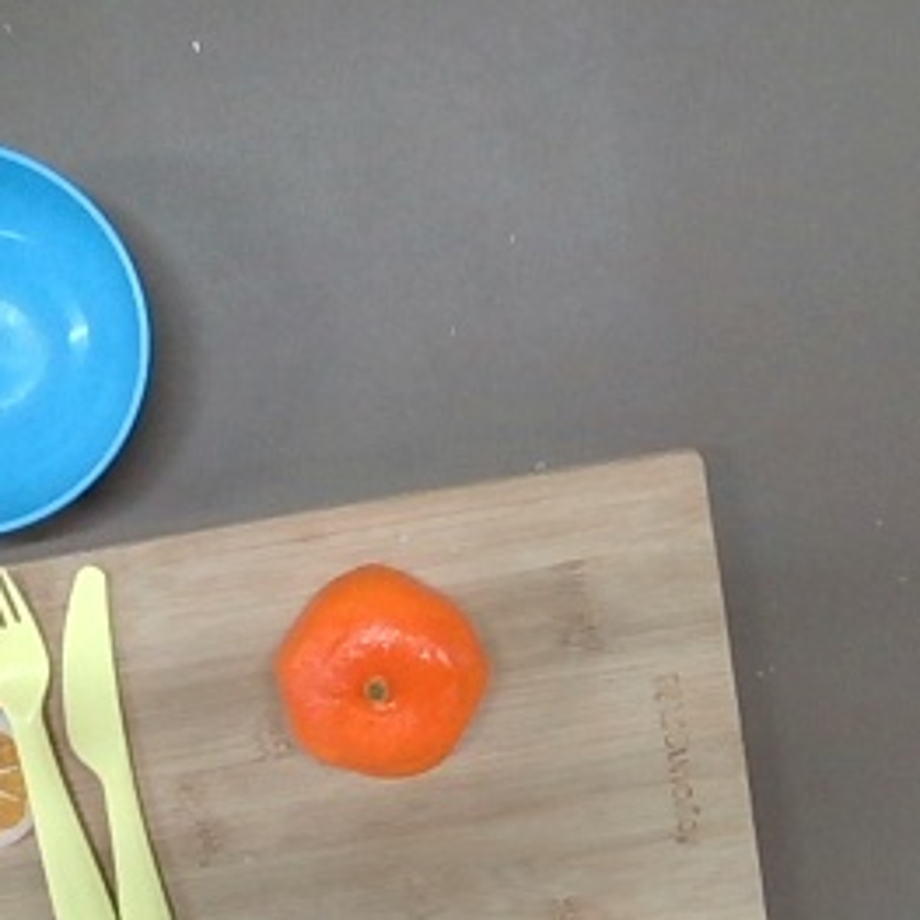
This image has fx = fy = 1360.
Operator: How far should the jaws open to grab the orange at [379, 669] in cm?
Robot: 6.7 centimetres
